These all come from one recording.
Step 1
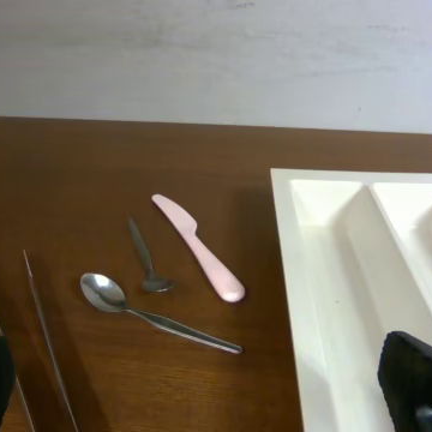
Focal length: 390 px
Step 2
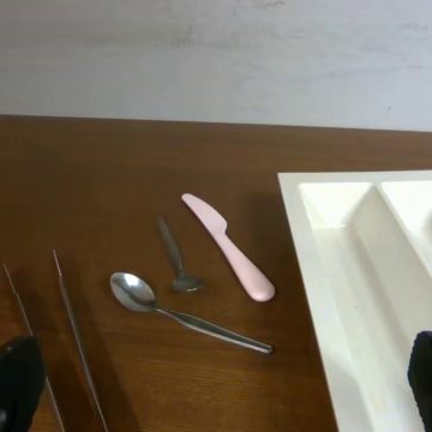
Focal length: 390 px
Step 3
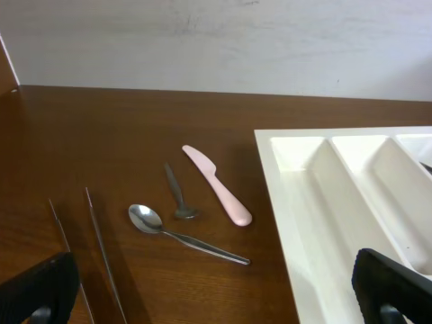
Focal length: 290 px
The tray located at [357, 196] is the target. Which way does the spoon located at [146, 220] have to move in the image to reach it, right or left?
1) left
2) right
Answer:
2) right
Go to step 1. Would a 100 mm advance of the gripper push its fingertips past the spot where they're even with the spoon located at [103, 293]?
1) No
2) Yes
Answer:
1) No
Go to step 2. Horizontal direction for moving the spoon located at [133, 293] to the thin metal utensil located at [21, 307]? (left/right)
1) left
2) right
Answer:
1) left
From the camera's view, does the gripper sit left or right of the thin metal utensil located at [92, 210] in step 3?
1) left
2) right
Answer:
2) right
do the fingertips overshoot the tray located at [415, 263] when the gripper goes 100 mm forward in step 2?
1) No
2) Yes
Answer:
1) No
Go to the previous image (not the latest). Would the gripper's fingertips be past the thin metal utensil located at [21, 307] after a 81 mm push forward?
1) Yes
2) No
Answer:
2) No
